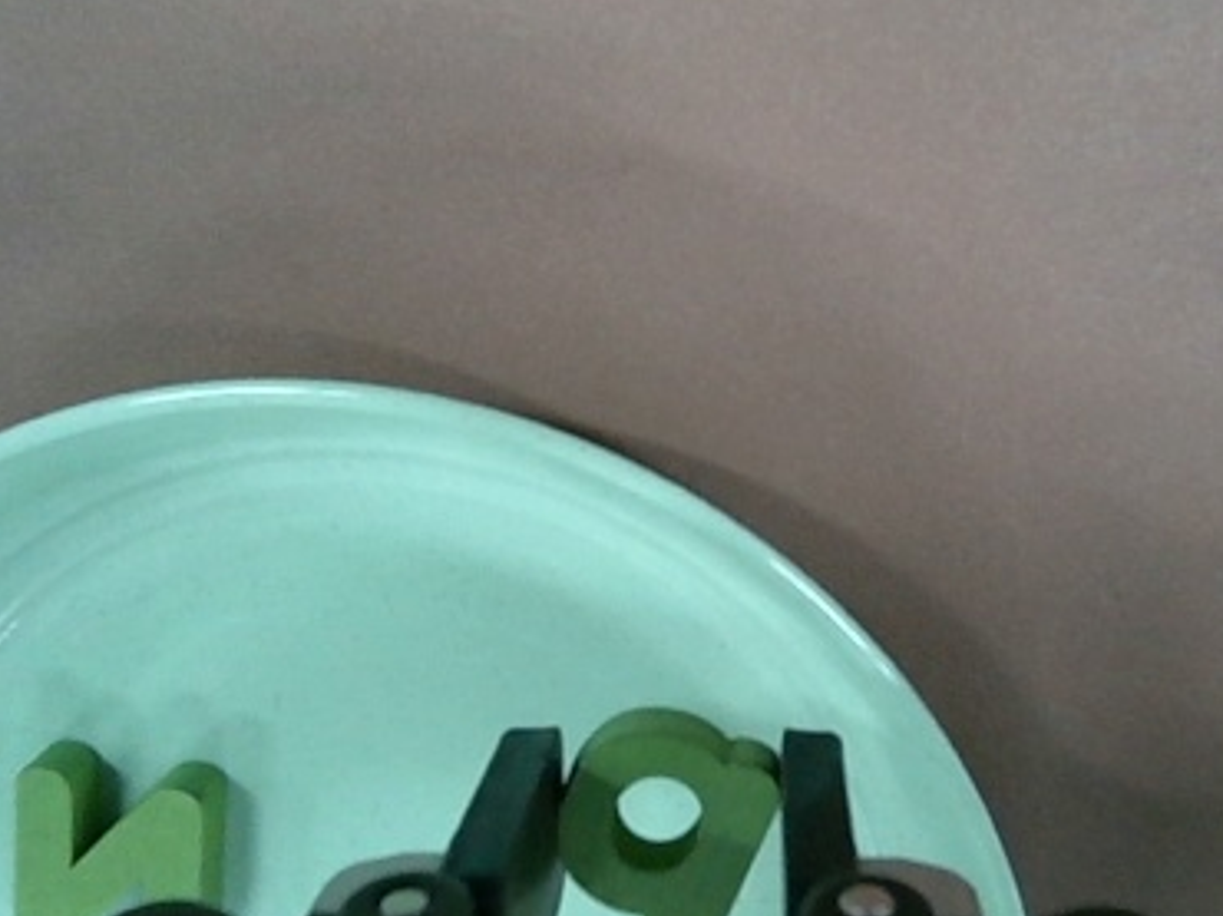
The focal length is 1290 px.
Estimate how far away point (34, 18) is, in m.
0.179
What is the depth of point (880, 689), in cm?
16.5
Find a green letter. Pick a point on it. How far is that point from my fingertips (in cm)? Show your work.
Where the fingertips would meet: at (667, 852), depth ≈ 16.4 cm
Green letter: at (87, 864), depth ≈ 19.0 cm
Forward = object depth - fingertip depth = 19.0 - 16.4 = 2.6 cm
Right of the fingertips ≈ -8.8 cm
Down from the fingertips ≈ 1.2 cm
Straight-line distance = √(forward² + right² + down²) = √(2.6² + (-8.8)² + 1.2²) = 9.3 cm
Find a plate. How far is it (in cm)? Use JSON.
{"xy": [309, 586], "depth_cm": 18.8}
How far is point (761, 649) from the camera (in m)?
0.182
